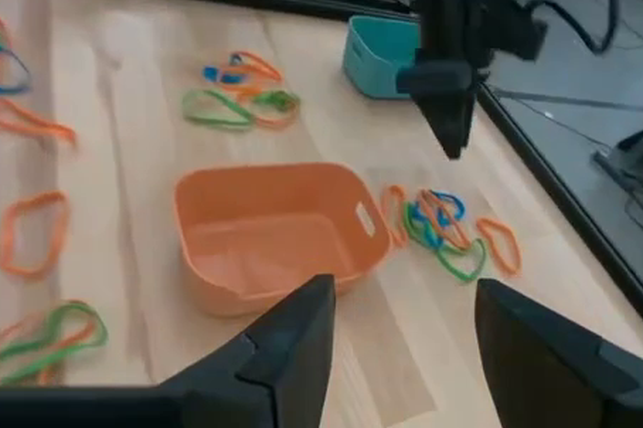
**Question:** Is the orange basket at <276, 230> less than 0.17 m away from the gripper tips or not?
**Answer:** no

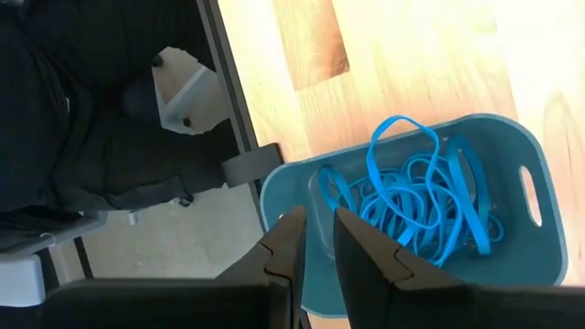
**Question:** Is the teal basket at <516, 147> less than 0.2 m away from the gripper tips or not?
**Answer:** yes

